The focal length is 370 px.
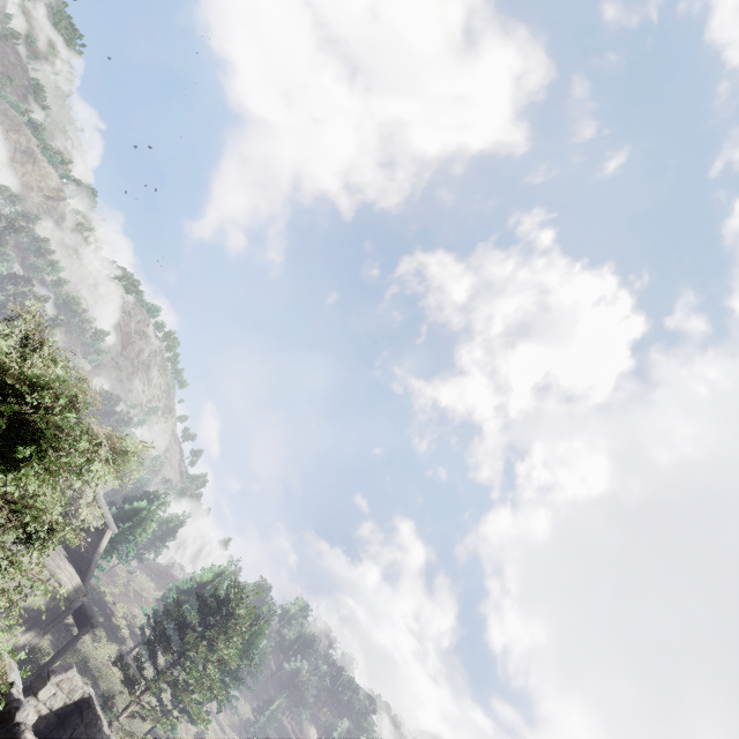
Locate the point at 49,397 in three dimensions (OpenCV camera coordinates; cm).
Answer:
(-431, 38, 497)

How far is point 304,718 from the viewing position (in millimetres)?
75812

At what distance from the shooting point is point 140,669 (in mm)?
20094

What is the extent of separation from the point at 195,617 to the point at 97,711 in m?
9.88

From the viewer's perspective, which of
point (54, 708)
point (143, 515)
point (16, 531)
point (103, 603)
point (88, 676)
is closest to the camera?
point (16, 531)

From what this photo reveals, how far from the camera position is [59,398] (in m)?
5.06

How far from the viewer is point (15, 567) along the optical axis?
6.44 m

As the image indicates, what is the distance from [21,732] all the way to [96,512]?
9.82m

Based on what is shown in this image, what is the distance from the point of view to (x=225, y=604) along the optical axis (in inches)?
877

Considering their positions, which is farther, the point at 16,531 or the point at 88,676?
the point at 88,676

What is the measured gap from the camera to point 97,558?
2338 cm

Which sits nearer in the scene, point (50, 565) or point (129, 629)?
point (50, 565)

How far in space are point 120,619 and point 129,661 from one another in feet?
22.1

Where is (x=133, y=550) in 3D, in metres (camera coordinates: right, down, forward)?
(-20.85, 15.96, 32.62)

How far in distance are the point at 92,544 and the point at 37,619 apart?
17.5ft

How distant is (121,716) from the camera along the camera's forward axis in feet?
63.5

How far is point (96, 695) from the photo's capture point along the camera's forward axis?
25219 mm

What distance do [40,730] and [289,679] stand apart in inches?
3191

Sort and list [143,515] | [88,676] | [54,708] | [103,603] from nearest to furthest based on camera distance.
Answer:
[54,708], [88,676], [143,515], [103,603]

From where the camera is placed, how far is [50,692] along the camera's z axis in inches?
424

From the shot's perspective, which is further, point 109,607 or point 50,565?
point 109,607

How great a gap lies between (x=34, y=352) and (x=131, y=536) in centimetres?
3279

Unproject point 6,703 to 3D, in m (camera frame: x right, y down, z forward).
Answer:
(-6.60, 6.07, 6.71)
